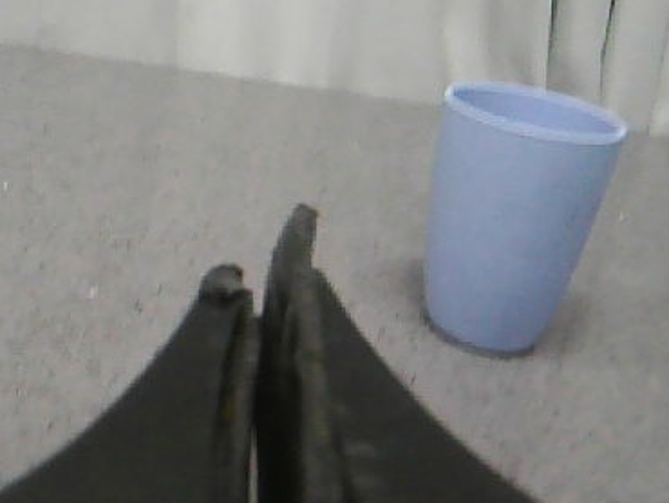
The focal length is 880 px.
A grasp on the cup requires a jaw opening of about 2.7in.
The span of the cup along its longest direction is 5.0in.
